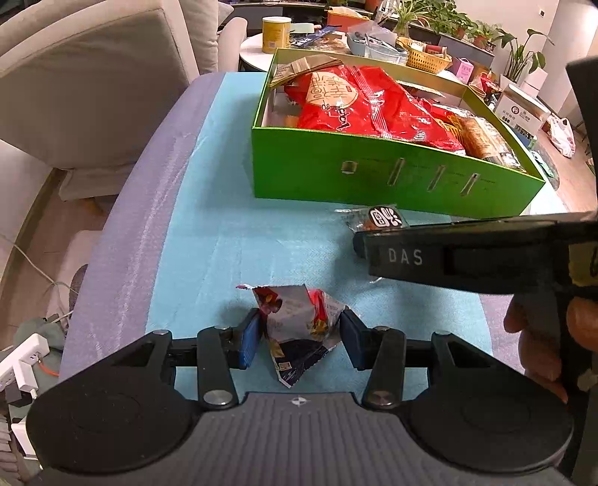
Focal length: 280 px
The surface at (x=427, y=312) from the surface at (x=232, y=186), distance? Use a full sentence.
The vector from the surface at (x=427, y=312) to the surface at (x=232, y=186) has a length of 18.7 centimeters.
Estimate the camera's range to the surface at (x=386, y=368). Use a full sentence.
Measured from the camera, the surface at (x=386, y=368) is 7.3 centimeters away.
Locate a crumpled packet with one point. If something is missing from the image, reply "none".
(x=299, y=329)
